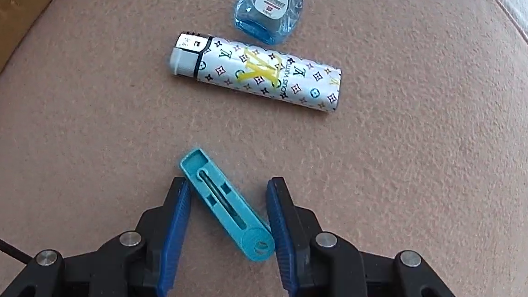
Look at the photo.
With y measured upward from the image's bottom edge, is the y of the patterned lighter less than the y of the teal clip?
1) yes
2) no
2
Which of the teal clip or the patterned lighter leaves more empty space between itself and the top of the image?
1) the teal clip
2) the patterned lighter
1
